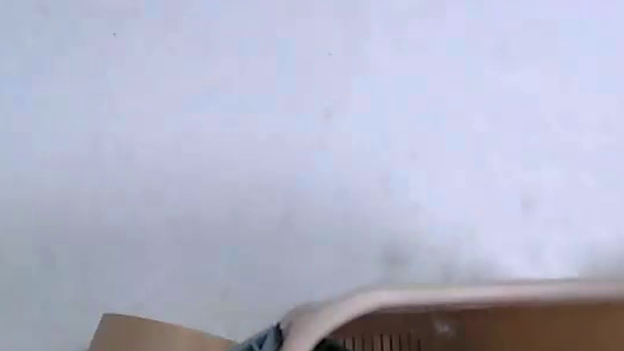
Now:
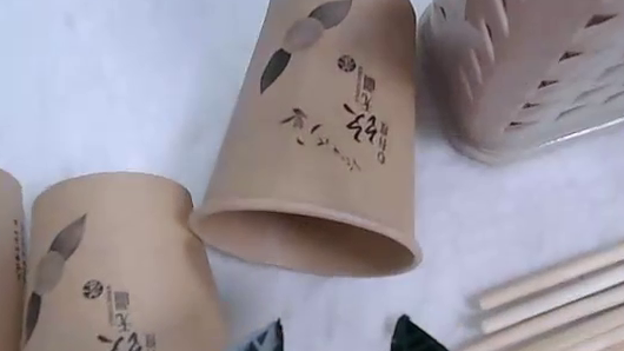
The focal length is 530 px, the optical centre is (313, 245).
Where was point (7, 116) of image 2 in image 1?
out of view
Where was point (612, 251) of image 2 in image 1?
out of view
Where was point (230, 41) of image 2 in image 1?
[102, 286]
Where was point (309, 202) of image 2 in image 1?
out of view
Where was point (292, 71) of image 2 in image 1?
out of view
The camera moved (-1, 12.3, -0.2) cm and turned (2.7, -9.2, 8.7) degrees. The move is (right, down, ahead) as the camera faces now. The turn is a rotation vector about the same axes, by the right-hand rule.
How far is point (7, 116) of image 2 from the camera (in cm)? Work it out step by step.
Same point in image 1: out of view, so can't triangulate
Depth by eye ≈ 23.1 cm
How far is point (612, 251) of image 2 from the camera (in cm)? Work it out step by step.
Same point in image 1: out of view, so can't triangulate
Depth by eye ≈ 19.2 cm
